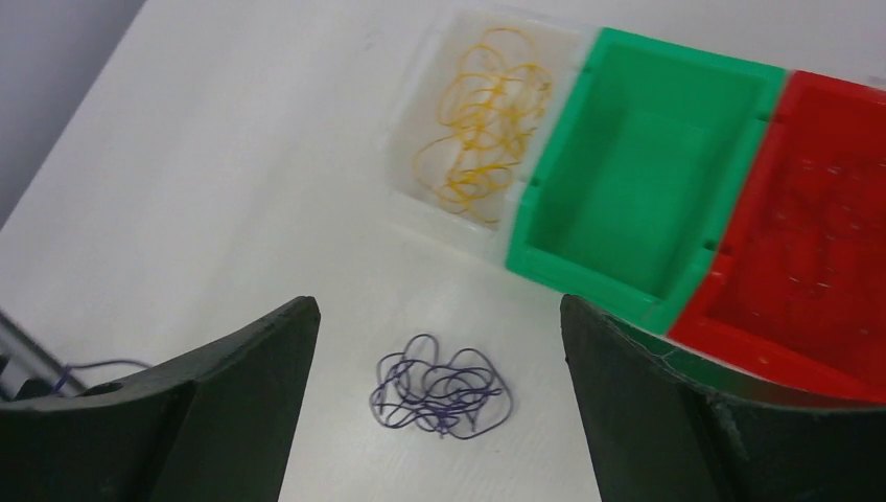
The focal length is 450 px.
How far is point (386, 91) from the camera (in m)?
0.45
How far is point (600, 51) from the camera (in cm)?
31.2
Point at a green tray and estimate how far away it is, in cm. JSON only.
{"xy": [637, 178], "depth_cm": 36.3}
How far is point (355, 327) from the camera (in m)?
0.40
